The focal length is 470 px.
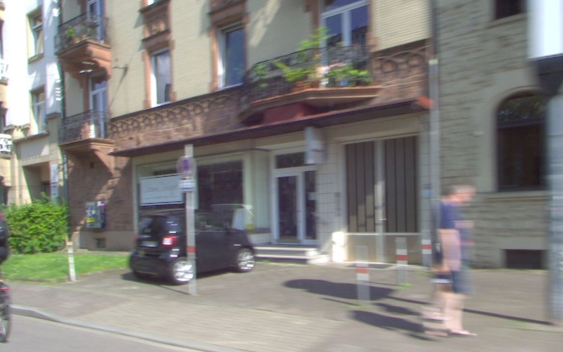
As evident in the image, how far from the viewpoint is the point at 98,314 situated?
25.0 feet

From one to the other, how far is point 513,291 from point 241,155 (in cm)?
976

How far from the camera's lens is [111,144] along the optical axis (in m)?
18.7

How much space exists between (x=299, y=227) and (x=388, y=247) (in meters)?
3.02

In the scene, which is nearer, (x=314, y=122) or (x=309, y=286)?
(x=309, y=286)

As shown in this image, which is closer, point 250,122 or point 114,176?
point 250,122

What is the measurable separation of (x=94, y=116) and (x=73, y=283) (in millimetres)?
11387

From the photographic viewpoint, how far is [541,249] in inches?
371

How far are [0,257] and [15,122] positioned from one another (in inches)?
777

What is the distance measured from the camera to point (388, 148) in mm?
11882

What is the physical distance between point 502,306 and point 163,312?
207 inches

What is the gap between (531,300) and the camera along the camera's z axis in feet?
22.8

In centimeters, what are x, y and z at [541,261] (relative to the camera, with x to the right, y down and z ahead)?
(534, 170, 950)

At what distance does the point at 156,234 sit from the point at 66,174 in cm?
1265

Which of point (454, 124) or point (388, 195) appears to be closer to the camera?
point (454, 124)

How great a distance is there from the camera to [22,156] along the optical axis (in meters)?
23.1

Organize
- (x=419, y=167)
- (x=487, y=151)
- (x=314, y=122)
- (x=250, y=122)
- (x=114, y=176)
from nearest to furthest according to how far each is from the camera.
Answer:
(x=487, y=151) < (x=419, y=167) < (x=314, y=122) < (x=250, y=122) < (x=114, y=176)

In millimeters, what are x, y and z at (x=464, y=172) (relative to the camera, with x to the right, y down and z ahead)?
(4049, -75, 10455)

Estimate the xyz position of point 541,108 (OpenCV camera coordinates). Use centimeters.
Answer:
(629, -155, 1157)

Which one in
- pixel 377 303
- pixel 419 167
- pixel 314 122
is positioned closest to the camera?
pixel 377 303

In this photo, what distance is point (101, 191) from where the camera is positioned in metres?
19.3

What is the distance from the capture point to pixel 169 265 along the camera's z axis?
9760mm

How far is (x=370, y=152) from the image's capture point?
481 inches
